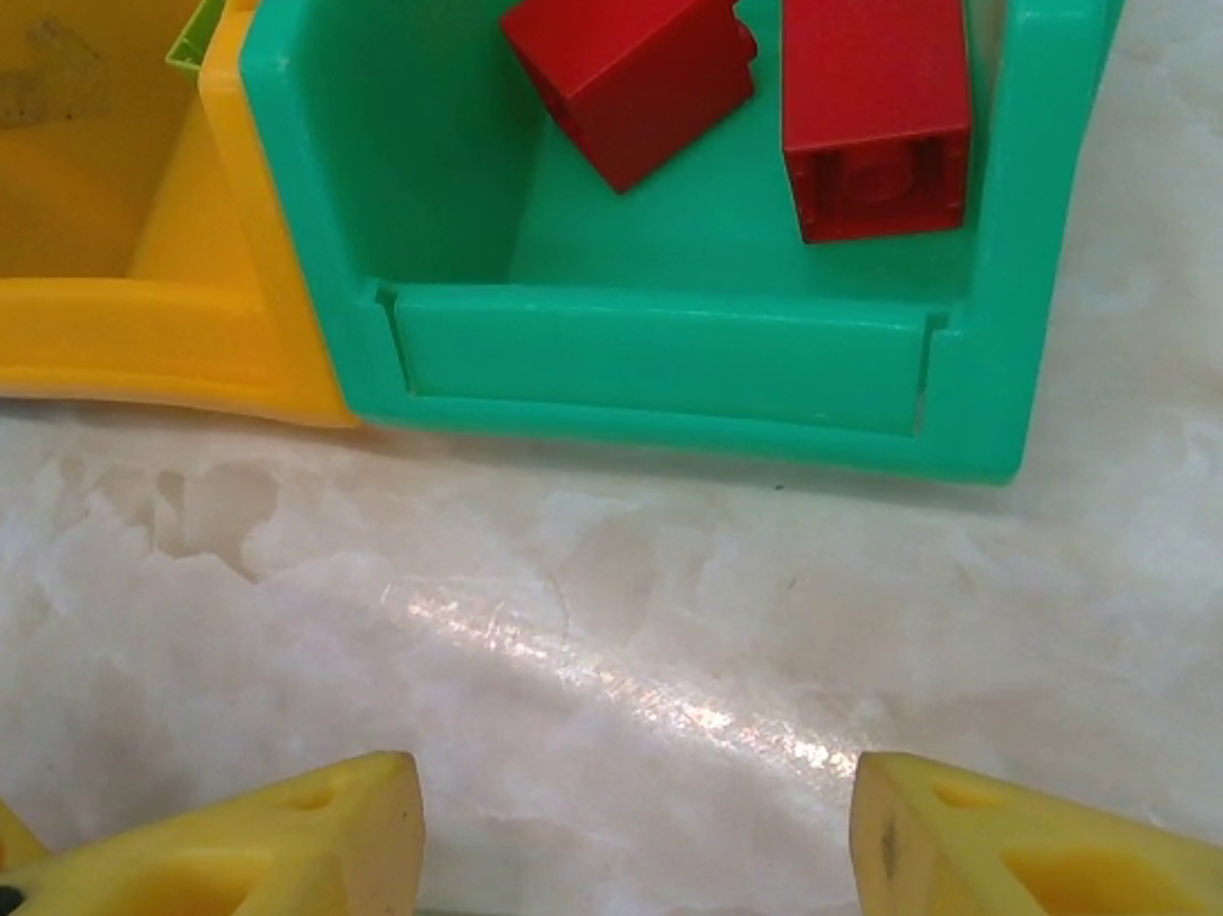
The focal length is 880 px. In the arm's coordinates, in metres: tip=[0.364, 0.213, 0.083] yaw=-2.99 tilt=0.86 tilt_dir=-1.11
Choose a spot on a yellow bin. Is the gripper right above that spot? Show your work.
Yellow bin: pixel (106, 251)
Where the gripper would land: (768, 793)
Offset right in the picture: about -0.169 m
Offset up in the picture: about 0.138 m
Picture right, in the arm's axes = (cos(yaw), sin(yaw)) = (cos(-2.99), sin(-2.99)) = (-0.989, -0.151)
Picture up, in the arm's axes = (-sin(yaw), cos(yaw)) = (0.151, -0.989)
Move = offset right * picture right + offset up * picture up = -0.169 * (-0.989, -0.151) + 0.138 * (0.151, -0.989) = (0.188, -0.111) m
Goal = tip + move = (0.364, 0.213) + (0.188, -0.111) = (0.552, 0.102) m
Distance to move = sqrt(0.188^2 + (-0.111)^2) = 0.218 m
Lined up (within 0.02 m)? 0.218 >= 0.02, so no
